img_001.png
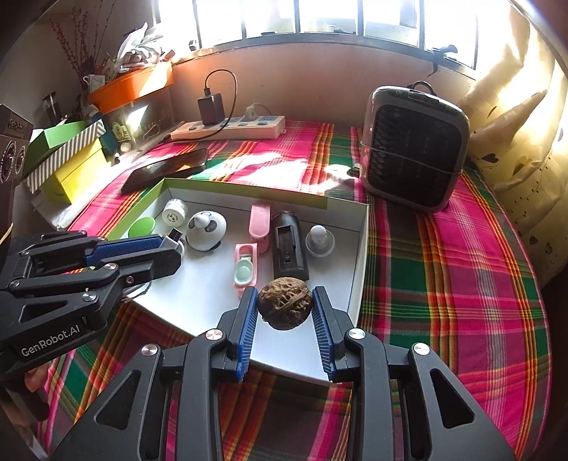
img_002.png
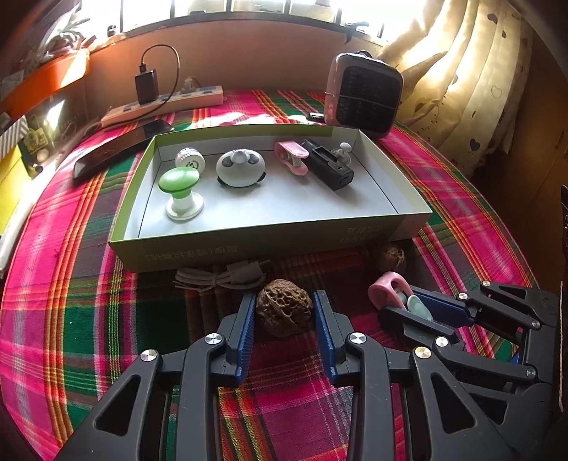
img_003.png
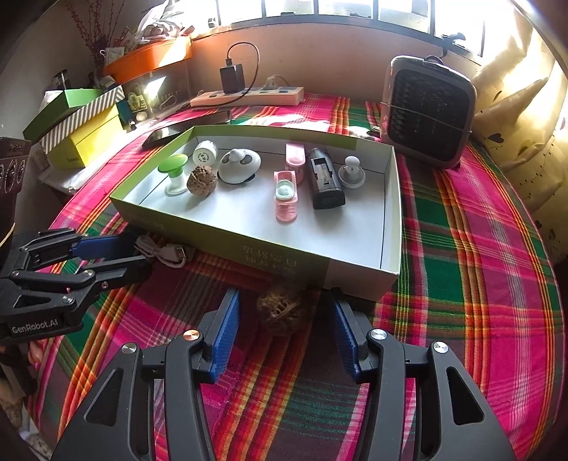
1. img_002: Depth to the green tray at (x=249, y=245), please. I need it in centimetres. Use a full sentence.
The camera is separated from the green tray at (x=249, y=245) by 13.2 centimetres.
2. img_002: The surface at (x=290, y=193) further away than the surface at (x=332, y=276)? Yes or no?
Yes
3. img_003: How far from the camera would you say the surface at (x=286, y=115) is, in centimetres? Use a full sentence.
From where the picture was taken, the surface at (x=286, y=115) is about 33.1 centimetres away.
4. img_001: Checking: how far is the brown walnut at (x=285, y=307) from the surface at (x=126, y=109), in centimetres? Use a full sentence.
From the brown walnut at (x=285, y=307) to the surface at (x=126, y=109) it is 61.1 centimetres.
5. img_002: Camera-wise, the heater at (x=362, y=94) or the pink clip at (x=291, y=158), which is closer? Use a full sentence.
Between the heater at (x=362, y=94) and the pink clip at (x=291, y=158), the one more in the foreground is the pink clip.
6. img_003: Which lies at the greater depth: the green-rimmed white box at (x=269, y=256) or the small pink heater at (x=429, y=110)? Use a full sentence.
Depth comparison of the green-rimmed white box at (x=269, y=256) and the small pink heater at (x=429, y=110): the farther is the small pink heater.
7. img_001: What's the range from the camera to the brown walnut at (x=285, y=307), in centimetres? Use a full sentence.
The depth of the brown walnut at (x=285, y=307) is 10.4 centimetres.
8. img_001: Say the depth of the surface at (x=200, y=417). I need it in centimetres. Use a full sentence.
The camera depth at the surface at (x=200, y=417) is 4.1 centimetres.
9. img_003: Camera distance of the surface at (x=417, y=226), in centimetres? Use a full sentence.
In camera coordinates, the surface at (x=417, y=226) has a depth of 16.5 centimetres.
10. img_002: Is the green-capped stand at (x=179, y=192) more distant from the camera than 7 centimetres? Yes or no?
Yes
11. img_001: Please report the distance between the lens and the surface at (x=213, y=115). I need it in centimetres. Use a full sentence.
The camera is separated from the surface at (x=213, y=115) by 38.7 centimetres.
